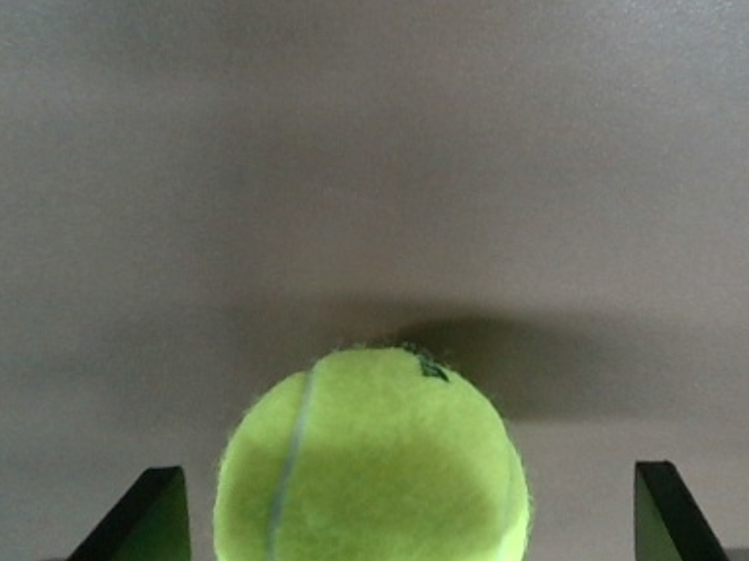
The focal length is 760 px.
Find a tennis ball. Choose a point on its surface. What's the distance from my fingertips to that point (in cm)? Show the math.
Where the fingertips would meet: at (411, 477), depth: about 16.4 cm
Tennis ball: at (371, 512), depth: about 13.8 cm
Ahead = object depth - fingertip depth = 13.8 - 16.4 = -2.6 cm
Right of the fingertips: about -0.6 cm
Down from the fingertips: about -0.3 cm
Straight-line distance = sqrt(ahead^2 + right^2 + down^2) = sqrt((-2.6)^2 + (-0.6)^2 + (-0.3)^2) = 2.7 cm
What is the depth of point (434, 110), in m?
0.17
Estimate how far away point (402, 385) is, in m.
0.15
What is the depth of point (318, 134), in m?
0.17
